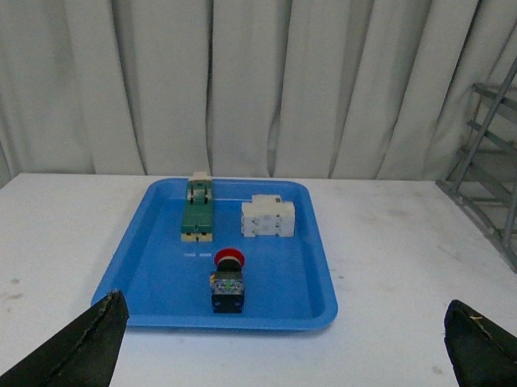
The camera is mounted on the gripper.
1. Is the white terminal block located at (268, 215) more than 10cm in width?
no
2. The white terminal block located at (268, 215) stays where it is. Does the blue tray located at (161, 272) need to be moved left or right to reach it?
right
